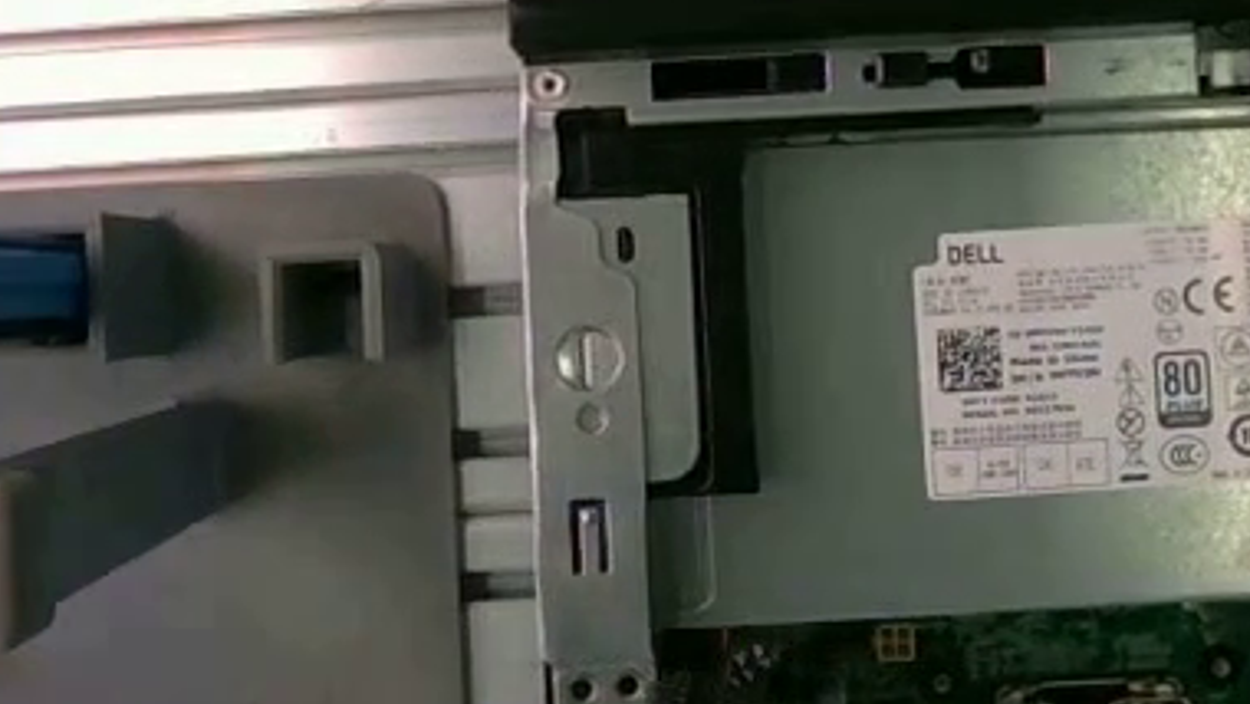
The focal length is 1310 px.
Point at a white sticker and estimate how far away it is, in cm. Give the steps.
Location: (1100, 356)
Endpoints: (1151, 225), (1166, 482)
Size in pixels = sqrt((1166 - 1151)**2 + (482 - 225)**2) = 257 px
Real size ~ 4.1 cm
Distance = focal length * real size / size in pixels = 1310 * 4.1 / 257 = 20.9 cm
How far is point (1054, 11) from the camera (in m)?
0.196
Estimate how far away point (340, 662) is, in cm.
35.7
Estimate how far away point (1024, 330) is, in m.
0.207
